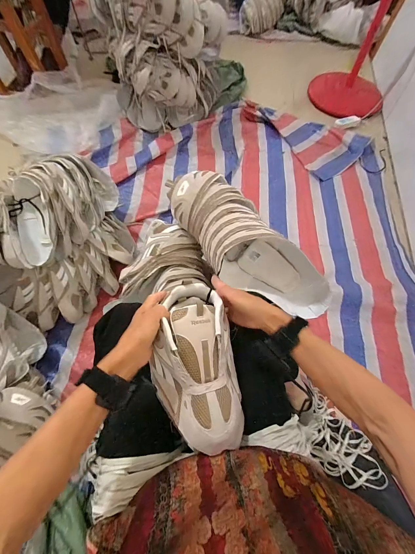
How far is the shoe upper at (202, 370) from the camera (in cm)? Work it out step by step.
Edges: (179, 285), (209, 456)
Physical span ≈ 27.9 cm
Apparent span = √((209 − 179)² + (456 − 285)²) = 174 px
Focal length ≈ 230 px
Depth = focal length × physical span ÷ apparent span = 230 × 27.9 ÷ 174 = 36.9 cm
